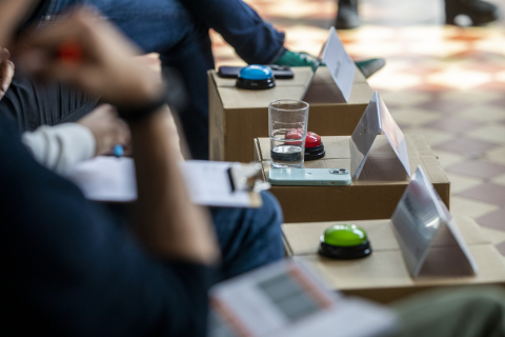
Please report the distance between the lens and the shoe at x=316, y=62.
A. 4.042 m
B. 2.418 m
B. 2.418 m
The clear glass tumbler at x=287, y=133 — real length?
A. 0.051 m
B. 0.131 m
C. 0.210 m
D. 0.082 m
B. 0.131 m
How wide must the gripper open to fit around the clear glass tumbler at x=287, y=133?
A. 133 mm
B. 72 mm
B. 72 mm
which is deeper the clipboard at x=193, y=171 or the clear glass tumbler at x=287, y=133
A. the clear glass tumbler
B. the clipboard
A. the clear glass tumbler
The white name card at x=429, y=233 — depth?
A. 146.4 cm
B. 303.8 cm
A. 146.4 cm
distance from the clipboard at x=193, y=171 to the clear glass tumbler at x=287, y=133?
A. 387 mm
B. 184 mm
A. 387 mm
